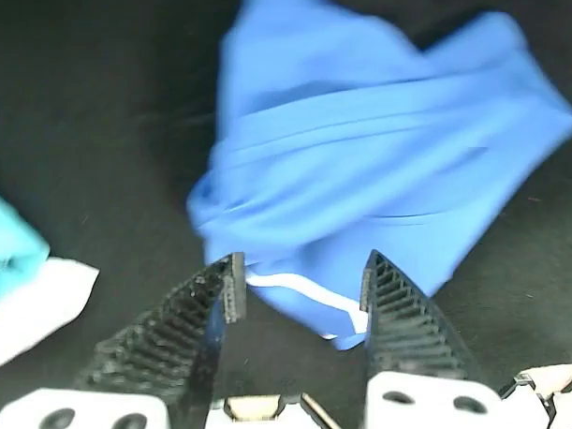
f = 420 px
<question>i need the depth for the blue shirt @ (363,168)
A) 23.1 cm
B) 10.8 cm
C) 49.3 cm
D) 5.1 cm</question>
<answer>A</answer>
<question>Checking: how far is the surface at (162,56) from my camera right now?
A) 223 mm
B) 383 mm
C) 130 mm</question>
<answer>A</answer>
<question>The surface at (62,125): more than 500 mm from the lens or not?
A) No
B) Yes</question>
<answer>A</answer>
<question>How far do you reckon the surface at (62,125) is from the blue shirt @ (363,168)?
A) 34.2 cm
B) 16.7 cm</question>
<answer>B</answer>
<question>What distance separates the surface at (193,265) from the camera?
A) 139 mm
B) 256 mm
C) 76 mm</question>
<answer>B</answer>
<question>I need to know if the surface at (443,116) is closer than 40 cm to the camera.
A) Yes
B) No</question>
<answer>A</answer>
